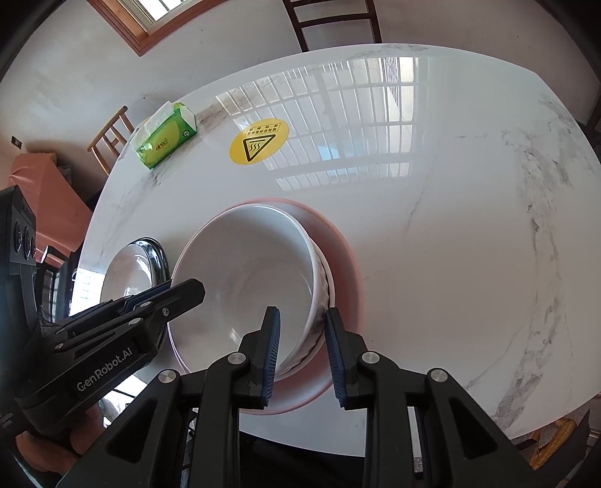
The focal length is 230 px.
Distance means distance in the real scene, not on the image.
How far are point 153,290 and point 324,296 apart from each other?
0.122 m

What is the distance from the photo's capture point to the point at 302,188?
0.849 feet

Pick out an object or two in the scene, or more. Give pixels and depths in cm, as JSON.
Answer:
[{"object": "wider pink bowl", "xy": [342, 262], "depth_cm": 13.7}, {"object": "yellow hot-surface sticker", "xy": [259, 140], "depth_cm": 31.2}, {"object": "green tissue pack", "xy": [165, 138], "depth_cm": 35.6}]

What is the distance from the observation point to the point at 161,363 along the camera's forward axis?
24.7cm

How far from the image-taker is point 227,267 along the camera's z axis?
0.556 feet

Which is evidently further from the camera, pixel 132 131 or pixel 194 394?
pixel 132 131

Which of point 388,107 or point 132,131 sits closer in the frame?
point 388,107

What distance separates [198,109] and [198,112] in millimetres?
18

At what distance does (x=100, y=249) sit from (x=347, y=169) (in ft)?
1.830

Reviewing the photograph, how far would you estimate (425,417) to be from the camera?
5.3 cm

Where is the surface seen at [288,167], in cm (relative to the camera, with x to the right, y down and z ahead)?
(-1.3, -10.9, 27.5)

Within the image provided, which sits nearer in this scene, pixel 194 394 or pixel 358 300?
pixel 194 394

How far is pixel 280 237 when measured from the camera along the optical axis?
5.89 inches

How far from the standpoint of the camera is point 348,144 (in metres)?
0.259

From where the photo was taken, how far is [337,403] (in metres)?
0.178

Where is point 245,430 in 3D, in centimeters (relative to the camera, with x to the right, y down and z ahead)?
(-5.9, 18.9, 19.2)

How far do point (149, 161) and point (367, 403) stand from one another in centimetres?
52.2

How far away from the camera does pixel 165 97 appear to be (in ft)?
3.118
